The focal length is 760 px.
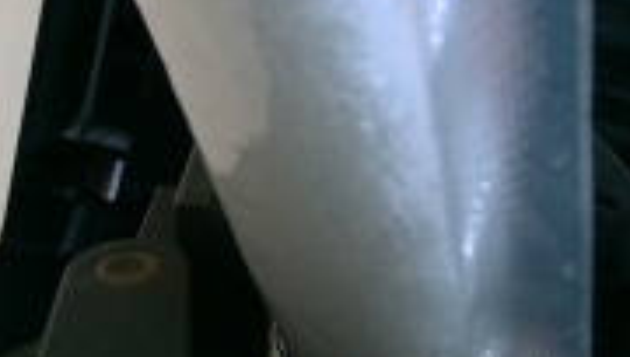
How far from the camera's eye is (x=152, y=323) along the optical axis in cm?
6.6

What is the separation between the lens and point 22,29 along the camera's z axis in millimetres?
497

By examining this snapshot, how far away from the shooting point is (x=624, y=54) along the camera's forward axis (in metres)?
2.018

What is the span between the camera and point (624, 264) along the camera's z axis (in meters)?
0.076
